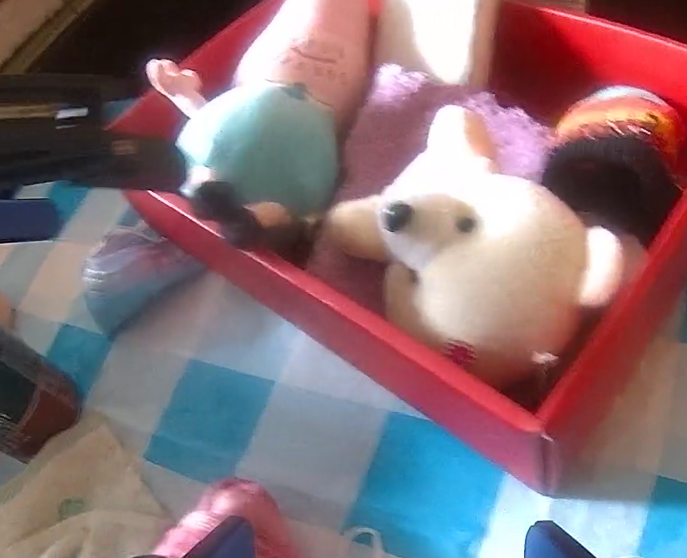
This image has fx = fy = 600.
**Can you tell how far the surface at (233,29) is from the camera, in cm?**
34.0 centimetres.

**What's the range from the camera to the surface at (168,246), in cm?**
32.4 centimetres.

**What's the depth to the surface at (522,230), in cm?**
18.4 centimetres.

